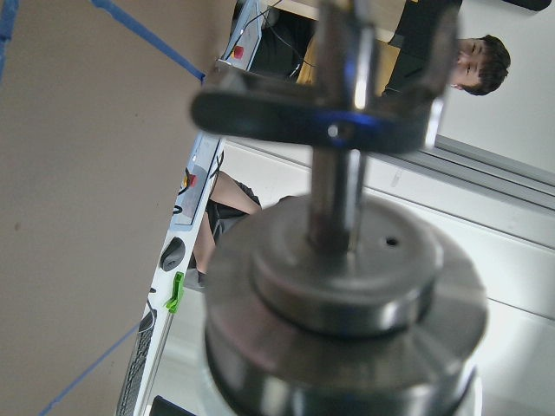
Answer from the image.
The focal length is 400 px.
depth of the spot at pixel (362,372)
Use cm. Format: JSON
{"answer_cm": 9.7}
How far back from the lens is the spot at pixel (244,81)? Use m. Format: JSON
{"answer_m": 0.136}
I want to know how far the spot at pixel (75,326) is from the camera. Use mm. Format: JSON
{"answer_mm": 430}
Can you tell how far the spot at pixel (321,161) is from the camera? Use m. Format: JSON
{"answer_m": 0.110}
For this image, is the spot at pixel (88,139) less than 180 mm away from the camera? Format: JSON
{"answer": false}
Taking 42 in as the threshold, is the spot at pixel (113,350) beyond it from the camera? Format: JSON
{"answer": false}
